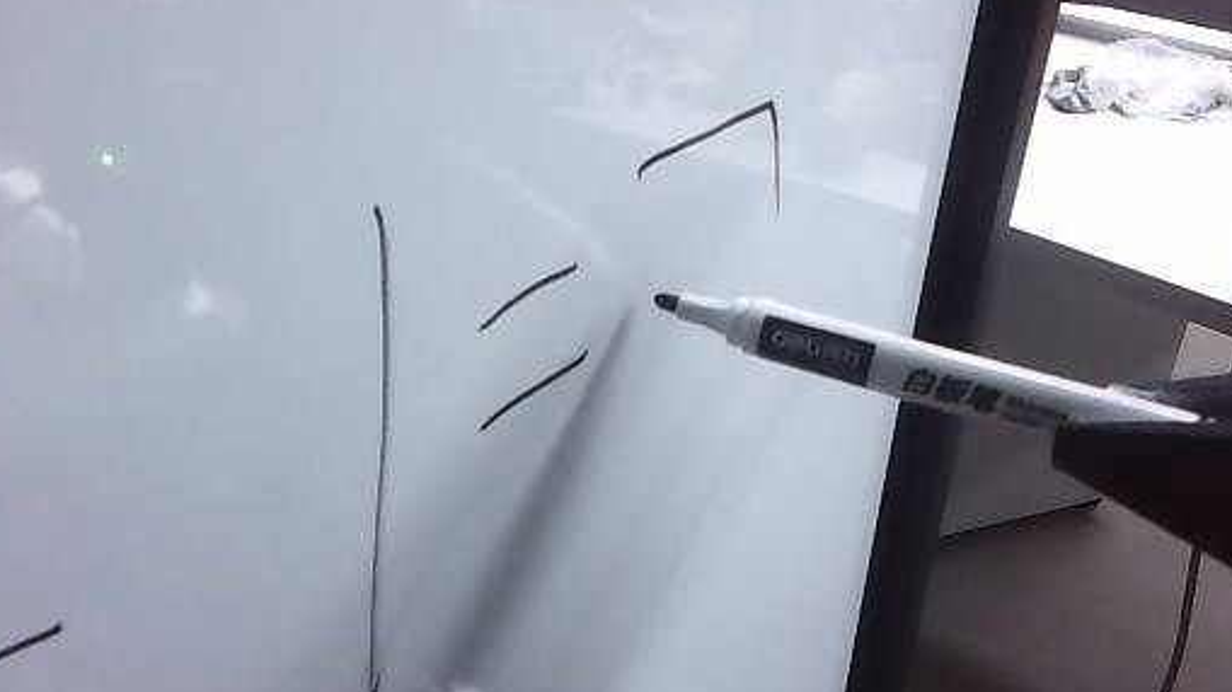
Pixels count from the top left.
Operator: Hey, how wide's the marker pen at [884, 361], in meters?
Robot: approx. 0.015 m
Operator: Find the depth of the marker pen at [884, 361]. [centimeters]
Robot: approx. 26.8 cm
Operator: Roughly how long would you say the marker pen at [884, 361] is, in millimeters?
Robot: approx. 115 mm
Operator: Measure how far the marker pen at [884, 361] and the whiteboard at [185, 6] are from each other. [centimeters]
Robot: approx. 17.4 cm
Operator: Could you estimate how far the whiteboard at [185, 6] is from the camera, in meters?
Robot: approx. 0.174 m
